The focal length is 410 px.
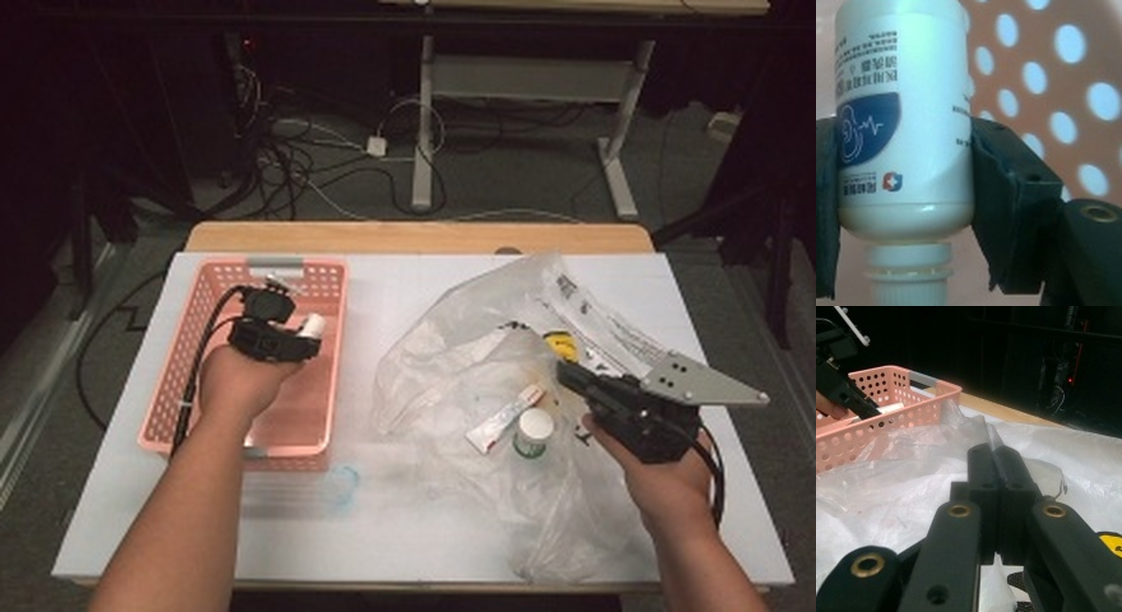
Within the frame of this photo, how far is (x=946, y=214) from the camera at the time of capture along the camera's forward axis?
3.63 inches

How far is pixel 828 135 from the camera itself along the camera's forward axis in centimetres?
9.6

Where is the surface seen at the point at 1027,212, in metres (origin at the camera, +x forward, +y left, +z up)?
(0.082, -0.011, -0.012)

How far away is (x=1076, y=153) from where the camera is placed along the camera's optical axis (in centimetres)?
11.2

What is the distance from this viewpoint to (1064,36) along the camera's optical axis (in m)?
0.101

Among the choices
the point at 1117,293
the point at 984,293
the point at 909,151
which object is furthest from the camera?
the point at 984,293

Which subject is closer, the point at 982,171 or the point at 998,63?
the point at 982,171

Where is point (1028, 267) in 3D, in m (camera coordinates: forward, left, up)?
(0.084, -0.012, -0.023)

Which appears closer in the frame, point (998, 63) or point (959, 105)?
point (959, 105)

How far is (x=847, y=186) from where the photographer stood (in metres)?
0.093

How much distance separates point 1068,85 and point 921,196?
45 mm

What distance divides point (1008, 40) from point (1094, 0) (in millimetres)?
30

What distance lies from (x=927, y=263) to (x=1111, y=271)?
0.134ft

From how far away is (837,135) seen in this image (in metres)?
0.099

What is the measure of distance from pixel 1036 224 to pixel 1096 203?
0.51 inches

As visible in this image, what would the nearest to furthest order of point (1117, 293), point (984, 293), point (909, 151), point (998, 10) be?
point (1117, 293) → point (909, 151) → point (998, 10) → point (984, 293)

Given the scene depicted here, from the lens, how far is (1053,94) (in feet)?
0.364

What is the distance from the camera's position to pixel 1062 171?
0.390ft

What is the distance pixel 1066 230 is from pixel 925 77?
0.146 ft

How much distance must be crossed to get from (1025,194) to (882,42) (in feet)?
0.153

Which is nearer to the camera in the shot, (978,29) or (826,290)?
(826,290)

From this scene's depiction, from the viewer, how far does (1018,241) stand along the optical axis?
8.2 cm

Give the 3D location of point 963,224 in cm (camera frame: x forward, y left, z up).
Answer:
(9.6, 0.2, -1.7)
